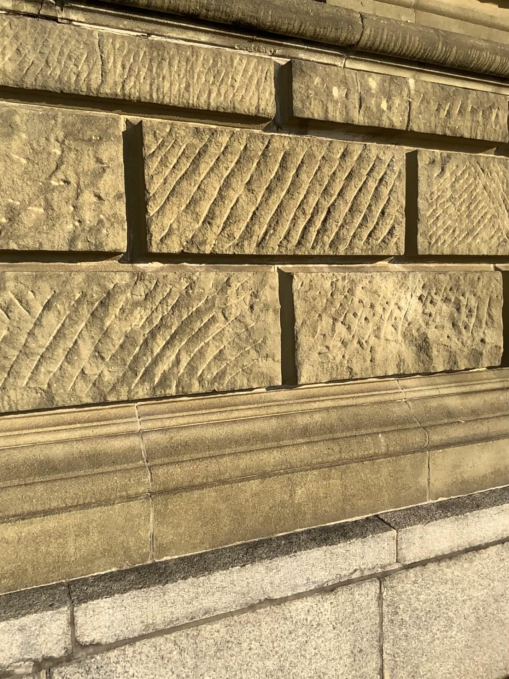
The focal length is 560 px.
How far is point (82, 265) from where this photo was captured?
6.06 ft

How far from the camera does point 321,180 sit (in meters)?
2.18

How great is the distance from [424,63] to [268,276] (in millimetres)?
1210

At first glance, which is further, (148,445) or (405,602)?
(405,602)

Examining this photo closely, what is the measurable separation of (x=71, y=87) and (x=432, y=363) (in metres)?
1.80

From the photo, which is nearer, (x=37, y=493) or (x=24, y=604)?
(x=24, y=604)

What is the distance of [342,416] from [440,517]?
1.80ft

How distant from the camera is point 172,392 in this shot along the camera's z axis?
6.55 feet

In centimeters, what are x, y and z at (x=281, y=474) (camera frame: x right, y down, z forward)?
(10, 53, 208)

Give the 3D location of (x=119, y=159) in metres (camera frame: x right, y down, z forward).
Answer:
(-0.44, -0.57, 1.85)

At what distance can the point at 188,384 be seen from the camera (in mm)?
2016

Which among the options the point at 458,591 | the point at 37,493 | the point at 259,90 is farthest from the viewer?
the point at 458,591

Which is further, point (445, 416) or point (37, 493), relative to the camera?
point (445, 416)

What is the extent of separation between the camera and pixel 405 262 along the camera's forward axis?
2.43 meters

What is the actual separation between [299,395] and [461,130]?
4.44 ft

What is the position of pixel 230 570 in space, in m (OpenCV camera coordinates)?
(-0.07, 0.78, 1.85)

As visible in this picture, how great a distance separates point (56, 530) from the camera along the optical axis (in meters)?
1.74

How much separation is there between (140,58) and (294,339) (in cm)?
113

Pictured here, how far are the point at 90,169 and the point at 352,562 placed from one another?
164 cm

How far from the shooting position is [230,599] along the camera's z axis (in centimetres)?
185

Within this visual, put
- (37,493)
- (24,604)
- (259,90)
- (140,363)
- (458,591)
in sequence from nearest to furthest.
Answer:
(24,604), (37,493), (140,363), (259,90), (458,591)

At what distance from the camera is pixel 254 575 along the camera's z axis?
6.19 ft

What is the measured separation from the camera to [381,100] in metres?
2.26
